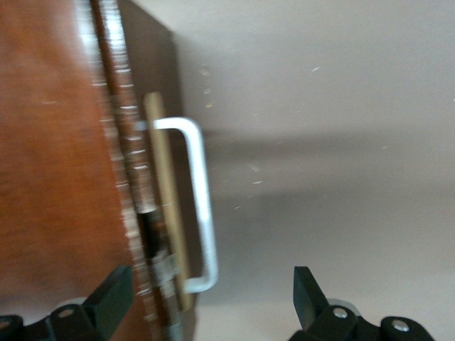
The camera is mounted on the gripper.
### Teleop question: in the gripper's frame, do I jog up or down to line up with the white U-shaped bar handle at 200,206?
up

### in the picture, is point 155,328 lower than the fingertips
yes

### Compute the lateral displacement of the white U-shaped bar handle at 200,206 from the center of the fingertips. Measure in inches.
0.6in to the left

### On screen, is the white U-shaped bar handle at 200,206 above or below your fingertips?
above

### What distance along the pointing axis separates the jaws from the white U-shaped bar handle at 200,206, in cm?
7.5cm

